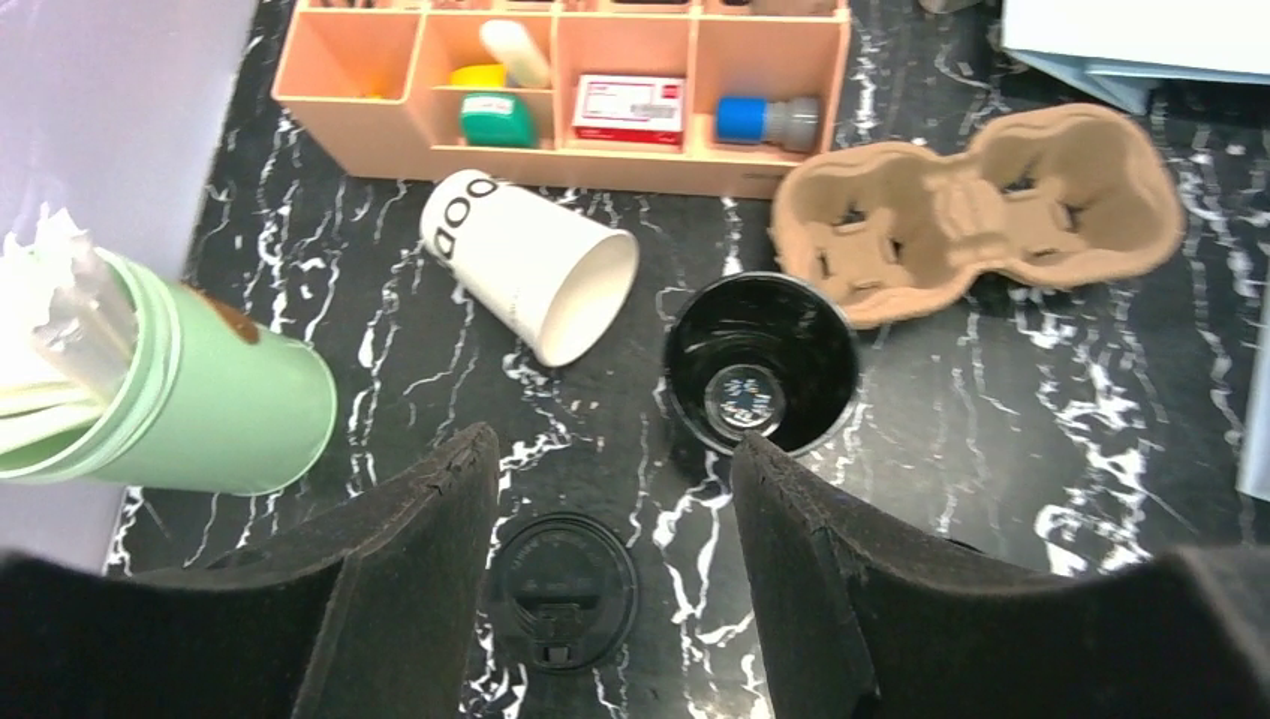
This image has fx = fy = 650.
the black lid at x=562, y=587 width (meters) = 0.077
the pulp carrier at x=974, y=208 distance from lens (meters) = 0.356
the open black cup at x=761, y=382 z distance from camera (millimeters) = 386
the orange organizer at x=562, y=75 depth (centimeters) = 38.9
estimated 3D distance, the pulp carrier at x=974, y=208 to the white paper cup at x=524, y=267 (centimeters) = 24.9
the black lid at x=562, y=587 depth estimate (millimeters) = 366
